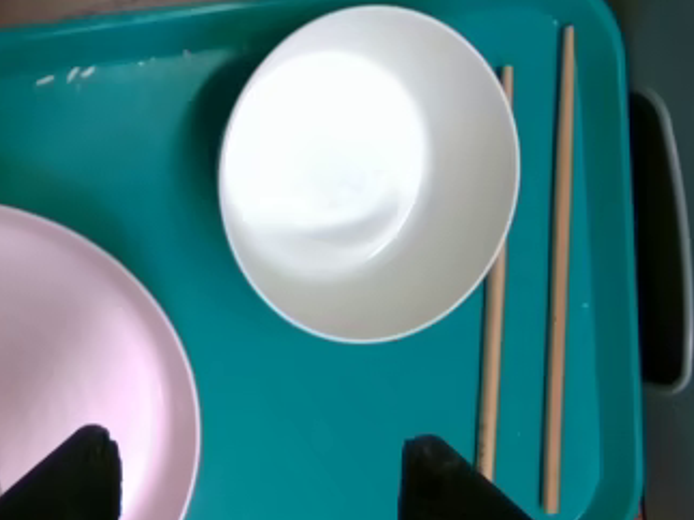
(1) So how far away from us is the spot at x=521, y=325 in this picture? Report lengths in m.
Solution: 0.353 m.
(2) So how far away from us is the spot at x=475, y=230 in this picture? Report lengths in m.
Solution: 0.286 m.
(3) So how far away from us is the white bowl near x=368, y=168 in this picture? Report lengths in m.
Solution: 0.299 m.
(4) So how far away from us is the spot at x=59, y=331 in this picture? Report lengths in m.
Solution: 0.253 m.
(5) So how far away from us is the spot at x=652, y=435 in this picture? Report lengths in m.
Solution: 0.400 m.
